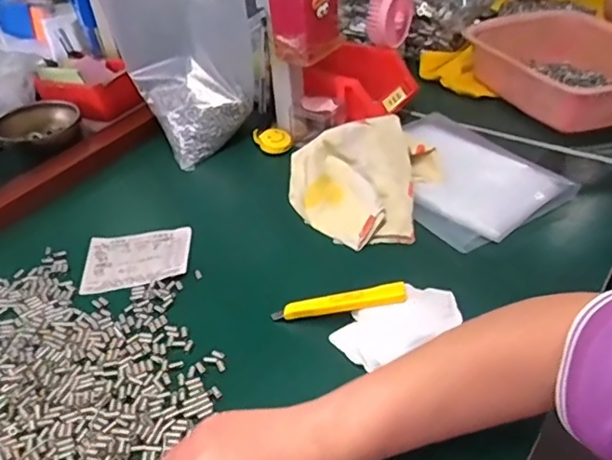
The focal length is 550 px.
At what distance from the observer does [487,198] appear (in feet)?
2.041

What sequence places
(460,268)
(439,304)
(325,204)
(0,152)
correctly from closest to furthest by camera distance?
(439,304) < (460,268) < (325,204) < (0,152)

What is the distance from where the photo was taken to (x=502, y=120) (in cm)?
80.7

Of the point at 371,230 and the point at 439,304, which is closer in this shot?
the point at 439,304

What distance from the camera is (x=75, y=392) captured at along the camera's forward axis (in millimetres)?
457

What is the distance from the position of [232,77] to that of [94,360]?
40.7cm

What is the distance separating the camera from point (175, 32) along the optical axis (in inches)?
28.32

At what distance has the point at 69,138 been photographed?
0.778 metres

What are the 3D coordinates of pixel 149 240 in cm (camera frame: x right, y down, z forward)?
(-17.2, 1.5, 61.9)

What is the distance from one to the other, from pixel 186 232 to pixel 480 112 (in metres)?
0.485

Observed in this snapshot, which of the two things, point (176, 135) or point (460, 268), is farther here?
point (176, 135)

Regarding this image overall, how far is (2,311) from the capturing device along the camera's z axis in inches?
21.39

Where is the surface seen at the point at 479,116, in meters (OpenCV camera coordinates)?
(0.261, -0.166, 0.840)

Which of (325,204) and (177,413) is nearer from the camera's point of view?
(177,413)

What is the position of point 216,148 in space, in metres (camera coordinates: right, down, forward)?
(-0.117, -0.103, 0.753)

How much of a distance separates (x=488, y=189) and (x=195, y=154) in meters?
0.373

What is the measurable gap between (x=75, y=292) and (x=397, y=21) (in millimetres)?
563

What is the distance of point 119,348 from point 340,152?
12.99 inches

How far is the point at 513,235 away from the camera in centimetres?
59.9

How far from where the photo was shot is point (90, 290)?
1.855ft

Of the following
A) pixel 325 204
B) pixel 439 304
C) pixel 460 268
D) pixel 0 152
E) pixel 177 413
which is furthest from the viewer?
pixel 0 152

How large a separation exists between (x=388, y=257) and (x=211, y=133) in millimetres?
305

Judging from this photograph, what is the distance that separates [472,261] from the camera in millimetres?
564
